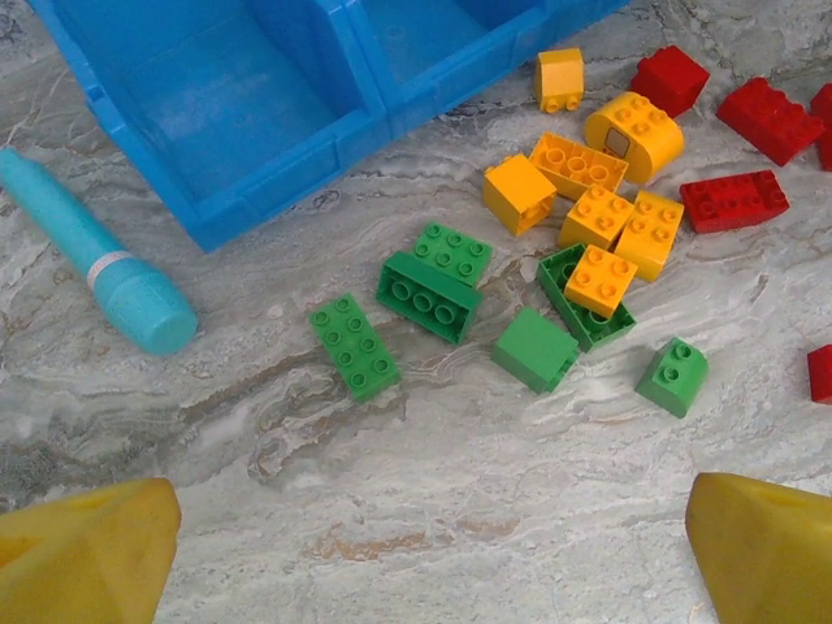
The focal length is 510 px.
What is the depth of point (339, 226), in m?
0.37
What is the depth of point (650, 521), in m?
0.29
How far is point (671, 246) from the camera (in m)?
0.35
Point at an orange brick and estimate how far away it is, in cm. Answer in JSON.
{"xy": [599, 278], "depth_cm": 30.0}
